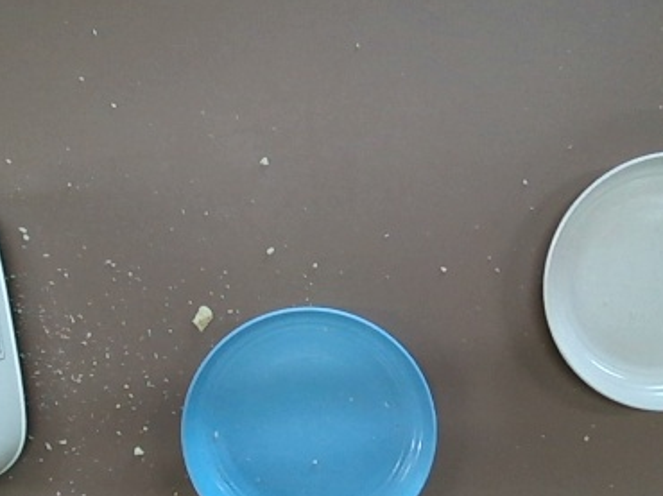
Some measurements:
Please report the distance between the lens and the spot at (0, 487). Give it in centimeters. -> 53.8 cm
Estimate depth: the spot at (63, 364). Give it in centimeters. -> 54.0 cm
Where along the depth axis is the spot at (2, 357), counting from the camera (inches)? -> 19.6 in
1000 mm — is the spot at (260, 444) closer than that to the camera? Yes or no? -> yes
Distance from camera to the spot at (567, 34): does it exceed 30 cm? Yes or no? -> yes
